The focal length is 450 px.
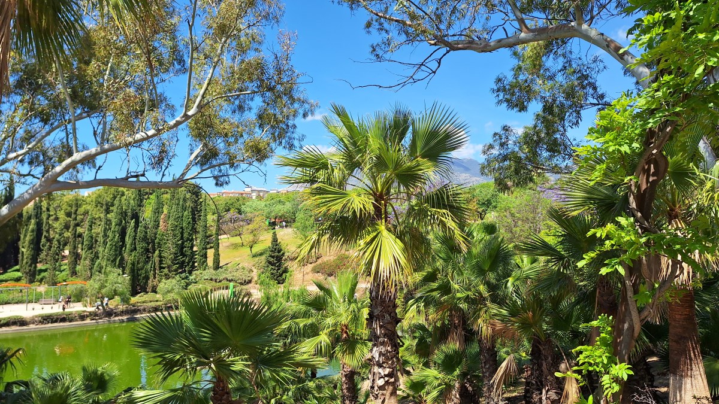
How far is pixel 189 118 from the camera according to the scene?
31.8 feet

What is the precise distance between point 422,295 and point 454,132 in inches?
134

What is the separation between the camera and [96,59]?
31.4 ft

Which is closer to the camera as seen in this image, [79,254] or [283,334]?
[283,334]

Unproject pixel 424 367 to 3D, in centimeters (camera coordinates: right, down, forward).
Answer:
(144, 366, 1002)

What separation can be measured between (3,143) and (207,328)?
8463 mm

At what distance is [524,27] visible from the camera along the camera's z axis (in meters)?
6.11

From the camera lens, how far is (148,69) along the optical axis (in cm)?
991

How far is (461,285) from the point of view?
25.5 feet

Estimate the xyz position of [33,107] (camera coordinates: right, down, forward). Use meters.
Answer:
(-7.34, -2.13, 10.19)

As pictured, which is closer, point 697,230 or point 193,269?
point 697,230

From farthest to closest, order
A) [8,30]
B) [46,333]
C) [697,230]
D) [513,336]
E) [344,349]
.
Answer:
[46,333], [344,349], [513,336], [697,230], [8,30]

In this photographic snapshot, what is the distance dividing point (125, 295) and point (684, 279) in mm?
32223

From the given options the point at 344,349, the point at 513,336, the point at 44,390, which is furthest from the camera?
the point at 344,349

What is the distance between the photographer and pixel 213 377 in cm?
472

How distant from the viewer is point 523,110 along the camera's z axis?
10.4 metres

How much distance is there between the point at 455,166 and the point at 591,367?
3620 mm

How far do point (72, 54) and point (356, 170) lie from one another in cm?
341

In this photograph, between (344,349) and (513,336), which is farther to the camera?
(344,349)

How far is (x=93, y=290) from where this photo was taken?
2842cm

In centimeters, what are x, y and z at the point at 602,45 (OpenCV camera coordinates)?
(294, -189, 548)

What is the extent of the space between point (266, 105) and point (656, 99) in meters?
9.52

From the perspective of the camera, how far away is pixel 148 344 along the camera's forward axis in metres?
4.21
